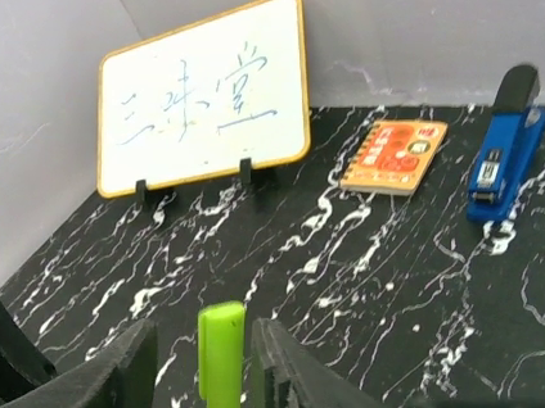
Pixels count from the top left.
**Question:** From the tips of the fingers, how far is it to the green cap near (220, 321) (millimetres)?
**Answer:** I estimate 7mm.

